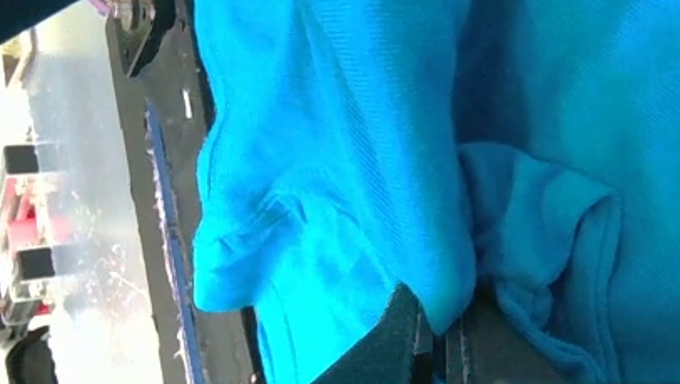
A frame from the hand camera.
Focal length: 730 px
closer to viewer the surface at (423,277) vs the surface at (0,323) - the surface at (423,277)
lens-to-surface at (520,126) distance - 12.9cm
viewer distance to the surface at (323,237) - 19.3cm
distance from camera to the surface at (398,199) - 11.5cm
